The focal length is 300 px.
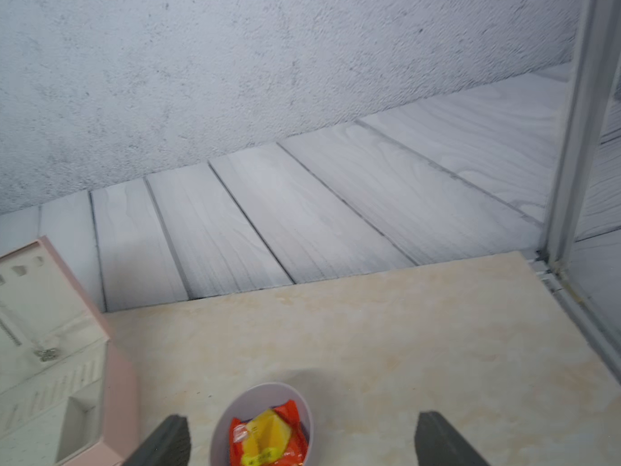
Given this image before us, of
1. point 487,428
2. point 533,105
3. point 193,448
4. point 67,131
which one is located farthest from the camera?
point 67,131

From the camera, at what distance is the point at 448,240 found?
48.0 cm

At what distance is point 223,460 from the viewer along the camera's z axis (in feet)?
0.982

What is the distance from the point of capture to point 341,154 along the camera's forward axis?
47.5cm

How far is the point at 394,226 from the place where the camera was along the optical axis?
1.595 feet

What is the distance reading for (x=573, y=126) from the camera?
1.240ft

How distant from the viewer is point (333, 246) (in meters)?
0.519

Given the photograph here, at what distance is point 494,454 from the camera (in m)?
0.292

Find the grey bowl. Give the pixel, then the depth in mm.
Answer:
(220,450), 305 mm

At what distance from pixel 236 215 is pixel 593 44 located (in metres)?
0.504

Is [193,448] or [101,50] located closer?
[193,448]

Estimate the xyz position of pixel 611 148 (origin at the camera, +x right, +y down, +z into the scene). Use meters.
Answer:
(0.358, -0.093, 0.377)

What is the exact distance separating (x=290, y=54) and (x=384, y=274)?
35.4 cm

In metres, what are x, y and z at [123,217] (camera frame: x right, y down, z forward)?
(-0.360, -0.027, 0.569)

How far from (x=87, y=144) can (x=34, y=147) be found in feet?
0.336

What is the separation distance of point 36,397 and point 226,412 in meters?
0.293

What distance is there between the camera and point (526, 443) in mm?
293

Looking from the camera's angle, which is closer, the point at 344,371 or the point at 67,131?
the point at 344,371
